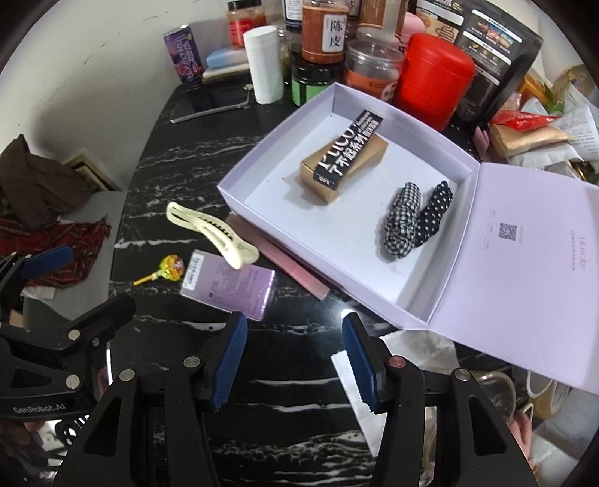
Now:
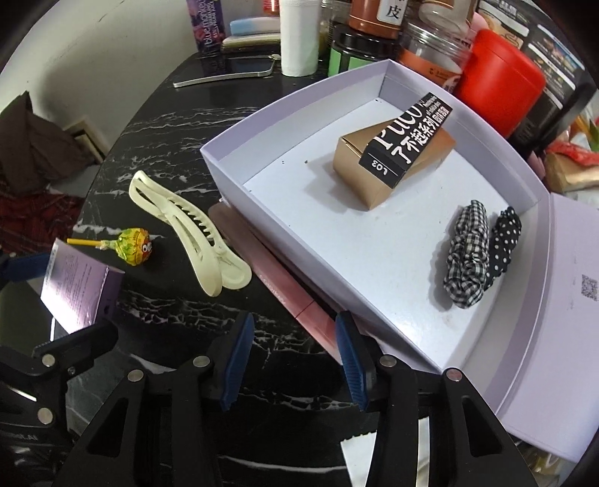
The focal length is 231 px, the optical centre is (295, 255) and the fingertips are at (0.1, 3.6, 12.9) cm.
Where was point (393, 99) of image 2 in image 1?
[343, 112]
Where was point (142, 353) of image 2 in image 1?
[195, 318]
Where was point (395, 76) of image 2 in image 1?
[342, 95]
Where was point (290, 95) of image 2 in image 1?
[267, 137]
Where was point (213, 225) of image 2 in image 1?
[230, 227]
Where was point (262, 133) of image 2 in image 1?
[253, 166]
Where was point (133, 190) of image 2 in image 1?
[170, 215]
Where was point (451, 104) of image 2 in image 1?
[385, 113]
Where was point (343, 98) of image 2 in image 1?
[304, 125]
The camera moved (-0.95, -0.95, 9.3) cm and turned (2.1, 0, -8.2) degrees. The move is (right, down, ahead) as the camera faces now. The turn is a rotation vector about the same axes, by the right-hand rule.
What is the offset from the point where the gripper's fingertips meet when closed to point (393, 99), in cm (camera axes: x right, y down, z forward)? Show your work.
Match in image 1: (343, 112)
Lens distortion: too large to triangulate
Estimated depth ≈ 19.8 cm
Right of the camera ≈ 11.0 cm
Down from the camera ≈ -17.5 cm
From the fingertips = (right, down, depth) − fingertips = (11.0, -17.5, 19.8) − (0.1, 3.6, 12.9) = (10.9, -21.1, 6.9) cm
Is that point where the fingertips would close? no
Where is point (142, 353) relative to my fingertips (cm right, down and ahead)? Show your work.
Match in image 1: (195, 318)
Lens distortion: too large to triangulate
Estimated depth ≈ 12.7 cm
Right of the camera ≈ -10.8 cm
Down from the camera ≈ 6.9 cm
From the fingertips = (right, down, depth) − fingertips = (-10.8, 6.9, 12.7) − (0.1, 3.6, 12.9) = (-10.9, 3.3, -0.2) cm
Is that point where the fingertips would close? no
